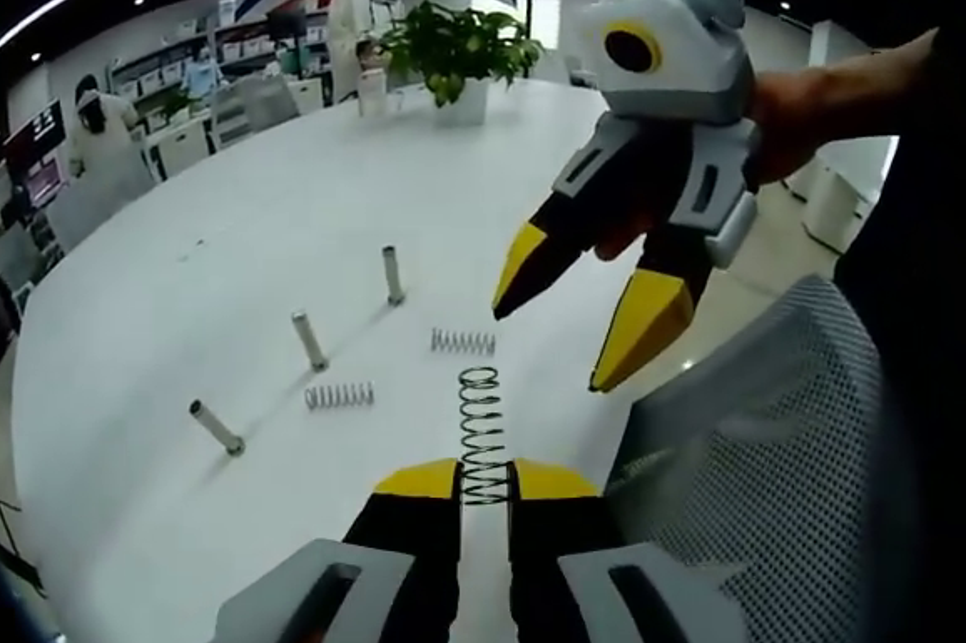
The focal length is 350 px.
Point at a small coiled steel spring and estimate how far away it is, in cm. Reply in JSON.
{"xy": [478, 343], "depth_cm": 28.6}
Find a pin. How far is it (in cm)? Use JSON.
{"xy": [234, 443], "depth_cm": 18.7}
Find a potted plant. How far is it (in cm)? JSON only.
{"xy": [463, 49], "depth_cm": 63.4}
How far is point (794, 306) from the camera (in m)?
0.139
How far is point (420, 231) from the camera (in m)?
0.414
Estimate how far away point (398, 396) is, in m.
0.246
